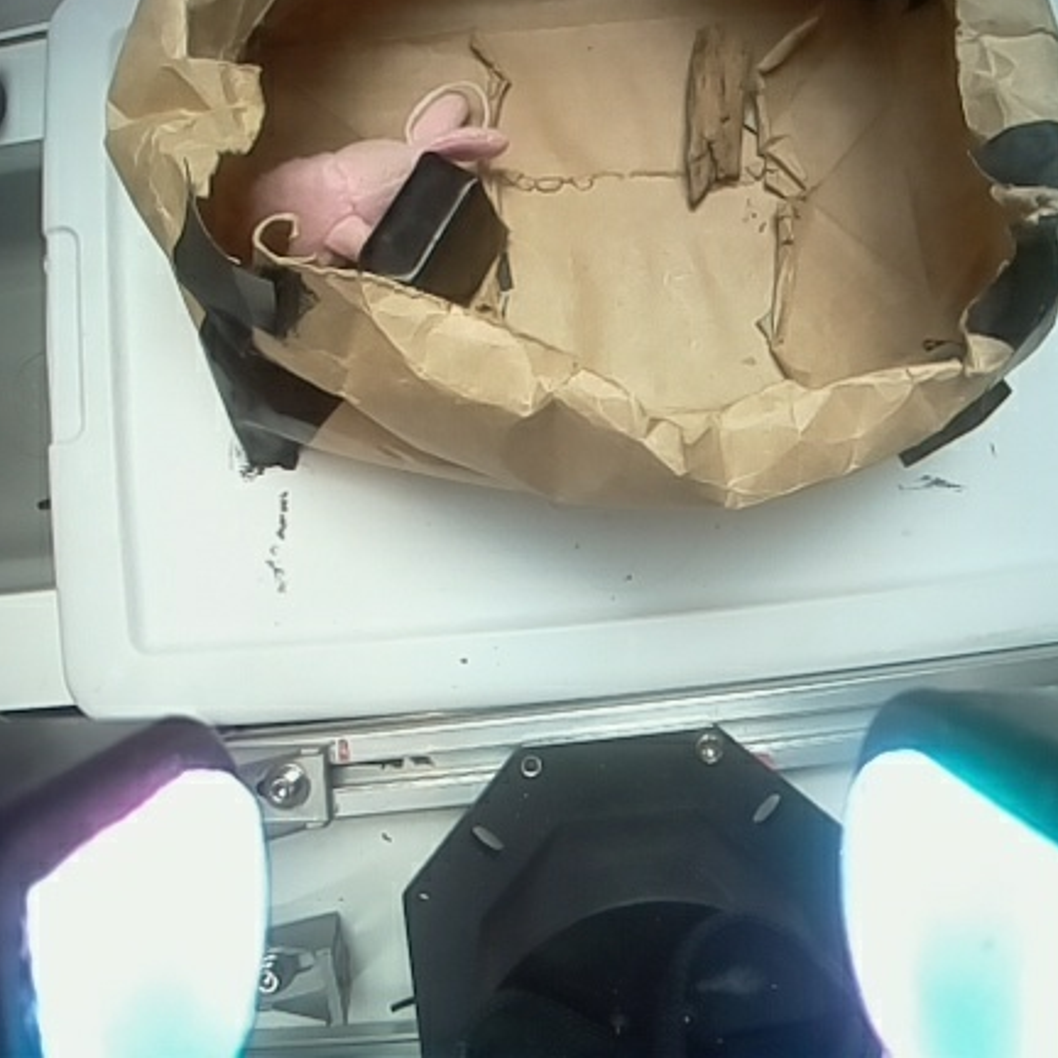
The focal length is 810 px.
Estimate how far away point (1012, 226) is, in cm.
18.8
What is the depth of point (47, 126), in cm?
29.7
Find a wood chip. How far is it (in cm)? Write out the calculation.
Position in the image: (718, 113)
Edge pixels: (713, 188), (719, 28)
Size in the image = sqrt((719 - 713)^2 + (188 - 28)^2) = 160 px
Actual size: about 6.2 cm
Depth = focal length * actual size / size in the image = 810 * 6.2 / 160 = 31.4 cm
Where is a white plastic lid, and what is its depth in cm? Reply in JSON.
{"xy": [593, 581], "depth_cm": 28.7}
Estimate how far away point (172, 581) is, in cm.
28.5
